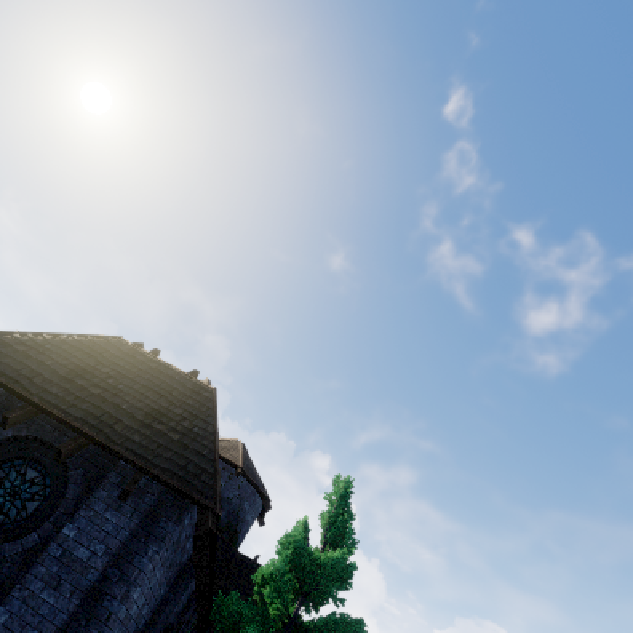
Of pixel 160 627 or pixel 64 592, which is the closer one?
pixel 64 592

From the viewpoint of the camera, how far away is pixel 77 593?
7.57m

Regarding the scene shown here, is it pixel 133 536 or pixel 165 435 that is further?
pixel 165 435

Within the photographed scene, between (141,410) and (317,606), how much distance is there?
6.49 metres

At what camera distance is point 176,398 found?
11394mm

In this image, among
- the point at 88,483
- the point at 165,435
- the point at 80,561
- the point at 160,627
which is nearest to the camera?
the point at 80,561

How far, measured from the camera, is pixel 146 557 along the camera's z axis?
8.29 m

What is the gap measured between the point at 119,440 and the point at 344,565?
5.99m

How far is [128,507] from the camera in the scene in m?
8.58

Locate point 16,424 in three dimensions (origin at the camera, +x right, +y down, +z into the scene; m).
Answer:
(-5.57, 2.04, 9.02)

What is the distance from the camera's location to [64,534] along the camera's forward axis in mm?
8094

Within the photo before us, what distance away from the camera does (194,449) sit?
9934 millimetres

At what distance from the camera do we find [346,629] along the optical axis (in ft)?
34.8

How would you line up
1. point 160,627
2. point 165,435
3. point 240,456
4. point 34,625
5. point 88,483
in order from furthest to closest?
1. point 240,456
2. point 160,627
3. point 165,435
4. point 88,483
5. point 34,625

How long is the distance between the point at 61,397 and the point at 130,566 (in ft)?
11.8

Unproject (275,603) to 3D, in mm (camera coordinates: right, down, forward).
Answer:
(-964, 6694, 11237)

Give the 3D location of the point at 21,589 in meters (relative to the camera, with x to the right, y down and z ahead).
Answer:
(-4.67, 4.33, 7.46)

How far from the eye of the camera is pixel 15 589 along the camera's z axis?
7.46m

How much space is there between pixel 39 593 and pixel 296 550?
5.68 m

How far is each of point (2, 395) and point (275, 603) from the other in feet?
24.6

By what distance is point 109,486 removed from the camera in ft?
28.7

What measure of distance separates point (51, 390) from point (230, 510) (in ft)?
45.4

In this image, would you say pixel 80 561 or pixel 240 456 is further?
pixel 240 456
